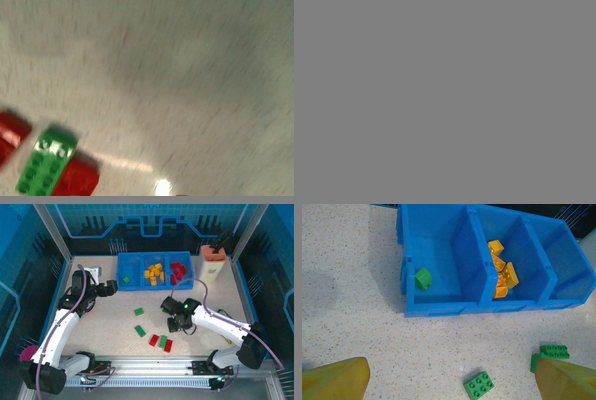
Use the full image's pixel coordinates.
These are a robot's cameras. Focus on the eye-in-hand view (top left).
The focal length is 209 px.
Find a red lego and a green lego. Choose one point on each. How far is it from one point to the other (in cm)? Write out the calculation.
Red lego: at (80, 184), depth ≈ 19.2 cm
Green lego: at (45, 161), depth ≈ 18.3 cm
Gap across the image ≈ 3.7 cm
Depth gap = 19.2 - 18.3 = 0.9 cm
Straight-line distance = sqrt(gap across the image^2 + depth gap^2) = sqrt(3.7^2 + 0.9^2) = 3.8 cm
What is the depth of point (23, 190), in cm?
18.9
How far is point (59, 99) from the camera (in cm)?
18.5
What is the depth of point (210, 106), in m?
0.188
